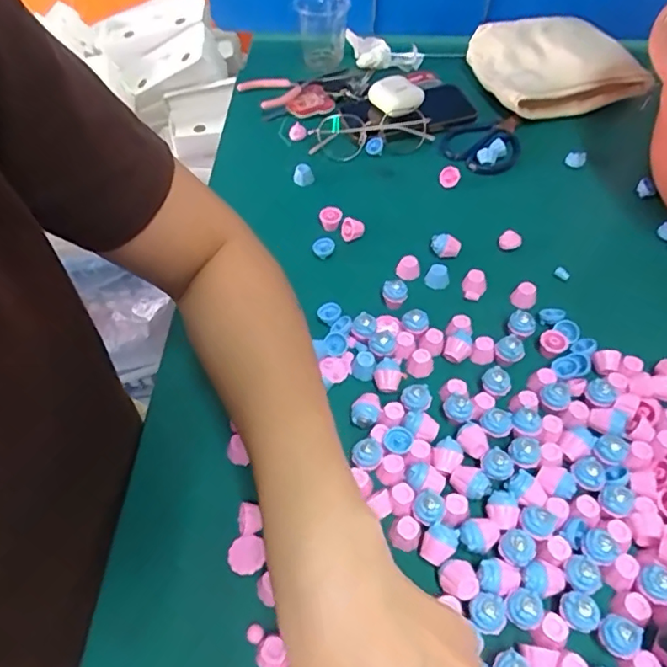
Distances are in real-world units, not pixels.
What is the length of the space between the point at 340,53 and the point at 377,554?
647mm

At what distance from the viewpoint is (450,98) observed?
628 mm

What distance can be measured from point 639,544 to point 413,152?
0.414 metres

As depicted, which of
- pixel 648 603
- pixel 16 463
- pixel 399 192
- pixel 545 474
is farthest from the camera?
pixel 399 192

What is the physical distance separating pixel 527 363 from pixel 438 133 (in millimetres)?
301

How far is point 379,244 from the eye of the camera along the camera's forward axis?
1.656ft

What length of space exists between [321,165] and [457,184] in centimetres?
14.5

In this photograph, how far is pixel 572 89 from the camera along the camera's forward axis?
0.591 metres

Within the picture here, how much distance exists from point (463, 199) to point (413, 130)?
0.346 feet

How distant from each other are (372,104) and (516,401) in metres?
0.391

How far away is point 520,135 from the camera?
1.952 feet

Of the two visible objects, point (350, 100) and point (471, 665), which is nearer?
point (471, 665)

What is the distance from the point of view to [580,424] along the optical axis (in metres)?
0.381

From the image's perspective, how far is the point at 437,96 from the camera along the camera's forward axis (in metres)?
0.626

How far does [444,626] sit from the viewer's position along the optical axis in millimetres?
223

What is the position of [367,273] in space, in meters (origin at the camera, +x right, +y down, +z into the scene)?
(0.030, -0.054, 0.494)

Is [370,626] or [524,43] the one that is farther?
[524,43]

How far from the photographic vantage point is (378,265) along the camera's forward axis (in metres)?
0.492

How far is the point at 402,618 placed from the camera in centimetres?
21.6

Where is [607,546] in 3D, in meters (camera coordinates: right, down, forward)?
(0.160, 0.124, 0.322)

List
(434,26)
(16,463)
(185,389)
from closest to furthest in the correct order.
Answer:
1. (16,463)
2. (185,389)
3. (434,26)

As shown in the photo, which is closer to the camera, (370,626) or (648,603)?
(370,626)

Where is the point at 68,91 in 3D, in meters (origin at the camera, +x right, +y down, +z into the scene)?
(-0.117, -0.107, 0.244)
